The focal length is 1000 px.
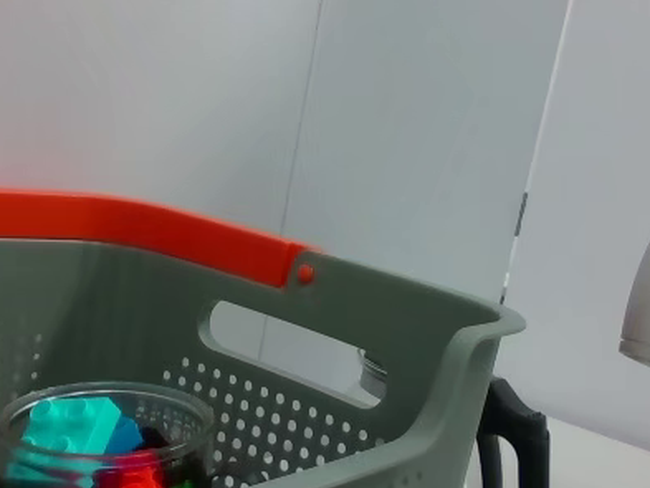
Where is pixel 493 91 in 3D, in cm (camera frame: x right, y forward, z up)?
(14.3, 88.3, 13.0)

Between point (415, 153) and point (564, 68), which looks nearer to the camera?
point (415, 153)

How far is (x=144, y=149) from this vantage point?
22.56 inches

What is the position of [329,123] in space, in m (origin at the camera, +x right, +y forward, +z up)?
(0.003, 0.706, 0.084)

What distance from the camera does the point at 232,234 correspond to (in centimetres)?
50.5

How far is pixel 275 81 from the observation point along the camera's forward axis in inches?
25.55

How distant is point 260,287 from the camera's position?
49.3 centimetres

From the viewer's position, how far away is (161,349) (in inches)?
20.49

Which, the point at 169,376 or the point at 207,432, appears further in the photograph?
the point at 169,376

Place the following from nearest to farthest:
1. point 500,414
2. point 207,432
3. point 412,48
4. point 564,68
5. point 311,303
1. point 207,432
2. point 311,303
3. point 500,414
4. point 412,48
5. point 564,68

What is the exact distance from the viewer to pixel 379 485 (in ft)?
1.061

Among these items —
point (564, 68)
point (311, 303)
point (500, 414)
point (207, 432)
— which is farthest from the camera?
point (564, 68)

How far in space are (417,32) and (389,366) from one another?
0.383m

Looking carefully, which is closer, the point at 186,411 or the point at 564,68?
the point at 186,411

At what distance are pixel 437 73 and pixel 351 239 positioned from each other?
0.150 m

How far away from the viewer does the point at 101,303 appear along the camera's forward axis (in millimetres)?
525

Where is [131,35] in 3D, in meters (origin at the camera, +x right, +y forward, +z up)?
(-0.105, 0.545, 0.113)

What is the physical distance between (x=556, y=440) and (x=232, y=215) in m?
0.415

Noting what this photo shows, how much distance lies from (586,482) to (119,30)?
1.692 ft

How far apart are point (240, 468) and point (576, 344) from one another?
0.554 m

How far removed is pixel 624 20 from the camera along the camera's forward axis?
93.2cm

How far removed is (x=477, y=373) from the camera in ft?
1.183

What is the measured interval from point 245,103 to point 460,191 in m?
0.303
